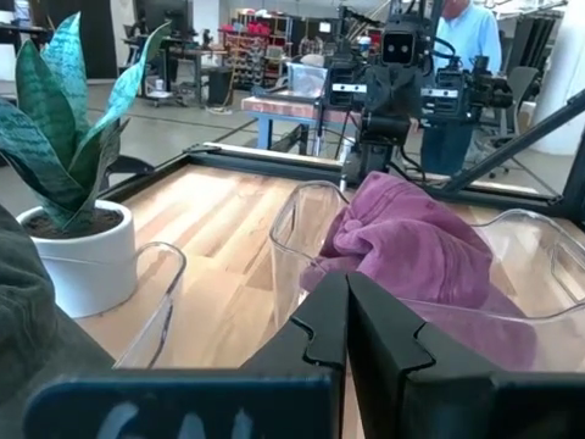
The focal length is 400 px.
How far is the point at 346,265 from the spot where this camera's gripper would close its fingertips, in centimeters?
19.8

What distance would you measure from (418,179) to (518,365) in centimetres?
56.8

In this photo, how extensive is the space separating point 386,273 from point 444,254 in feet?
0.170

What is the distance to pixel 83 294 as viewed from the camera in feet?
1.191

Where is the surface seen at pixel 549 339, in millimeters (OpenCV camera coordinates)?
(194, 91, 283)

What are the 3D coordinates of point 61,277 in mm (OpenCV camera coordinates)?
(-199, 50, 351)

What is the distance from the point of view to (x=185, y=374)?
0.035 m

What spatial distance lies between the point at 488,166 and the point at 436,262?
1.764 ft

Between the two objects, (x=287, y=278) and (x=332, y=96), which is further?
(x=332, y=96)

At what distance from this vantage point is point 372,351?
7.5 centimetres

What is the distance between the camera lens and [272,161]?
879mm

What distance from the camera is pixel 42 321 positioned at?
23.1 cm

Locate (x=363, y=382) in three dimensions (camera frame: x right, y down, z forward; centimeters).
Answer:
(1.5, 3.4, 8.2)

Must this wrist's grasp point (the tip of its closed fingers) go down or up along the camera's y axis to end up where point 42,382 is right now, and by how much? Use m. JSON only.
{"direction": "down", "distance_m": 0.069}

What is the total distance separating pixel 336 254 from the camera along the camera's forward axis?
34.3cm

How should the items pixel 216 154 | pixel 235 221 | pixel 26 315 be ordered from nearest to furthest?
pixel 26 315 → pixel 235 221 → pixel 216 154

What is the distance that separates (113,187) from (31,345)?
0.429 m

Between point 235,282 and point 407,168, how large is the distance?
547 millimetres

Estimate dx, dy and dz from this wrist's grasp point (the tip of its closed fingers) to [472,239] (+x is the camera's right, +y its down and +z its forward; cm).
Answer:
(13.9, -0.3, 22.4)

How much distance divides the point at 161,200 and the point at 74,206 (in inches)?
11.73

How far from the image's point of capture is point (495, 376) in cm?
3.7

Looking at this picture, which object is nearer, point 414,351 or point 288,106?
point 414,351

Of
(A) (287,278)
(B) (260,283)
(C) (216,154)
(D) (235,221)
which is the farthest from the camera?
(C) (216,154)

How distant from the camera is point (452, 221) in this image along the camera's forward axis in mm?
342

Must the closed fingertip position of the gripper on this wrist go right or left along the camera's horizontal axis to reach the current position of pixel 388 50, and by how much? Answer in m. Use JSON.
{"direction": "right", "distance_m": 0.118}

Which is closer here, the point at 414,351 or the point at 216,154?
the point at 414,351

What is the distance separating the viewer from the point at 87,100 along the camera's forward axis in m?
0.362
